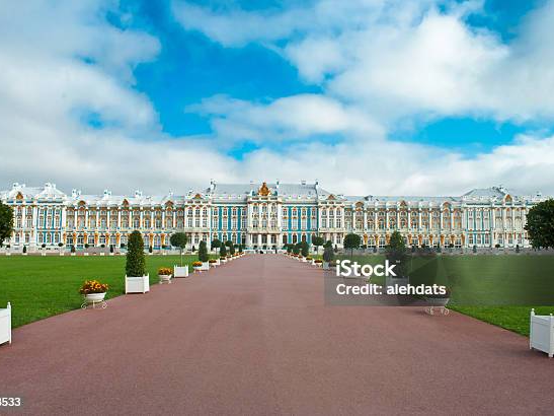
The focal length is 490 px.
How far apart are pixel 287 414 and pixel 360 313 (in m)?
7.91

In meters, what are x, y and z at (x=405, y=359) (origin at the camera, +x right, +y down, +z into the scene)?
(2.07, 2.44, 7.84)

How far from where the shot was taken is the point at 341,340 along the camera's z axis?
9.31m

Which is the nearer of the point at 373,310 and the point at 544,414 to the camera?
the point at 544,414

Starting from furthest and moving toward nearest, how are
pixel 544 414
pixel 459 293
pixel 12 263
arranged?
pixel 12 263 > pixel 459 293 > pixel 544 414

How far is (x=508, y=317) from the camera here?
12.2 metres

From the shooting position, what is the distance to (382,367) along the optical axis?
730 centimetres

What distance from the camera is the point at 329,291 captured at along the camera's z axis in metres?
18.3

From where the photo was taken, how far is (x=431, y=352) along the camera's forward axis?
8.37 m

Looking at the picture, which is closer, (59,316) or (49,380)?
(49,380)

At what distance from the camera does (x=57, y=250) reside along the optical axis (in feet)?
257

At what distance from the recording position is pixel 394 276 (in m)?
16.7

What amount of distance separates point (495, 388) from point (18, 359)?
7026 mm

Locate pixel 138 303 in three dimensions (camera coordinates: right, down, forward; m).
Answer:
(-4.16, 2.87, 14.47)

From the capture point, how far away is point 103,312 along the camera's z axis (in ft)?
41.9

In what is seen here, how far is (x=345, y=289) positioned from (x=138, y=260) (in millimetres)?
7961

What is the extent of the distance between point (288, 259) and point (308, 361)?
4524 cm

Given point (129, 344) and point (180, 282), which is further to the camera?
point (180, 282)

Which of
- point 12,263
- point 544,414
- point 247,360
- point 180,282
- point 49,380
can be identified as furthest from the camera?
point 12,263

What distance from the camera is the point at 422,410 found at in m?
5.52

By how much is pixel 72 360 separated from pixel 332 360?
4.11 m

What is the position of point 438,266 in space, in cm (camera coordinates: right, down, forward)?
(469, 170, 1421)

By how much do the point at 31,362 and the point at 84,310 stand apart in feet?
18.2
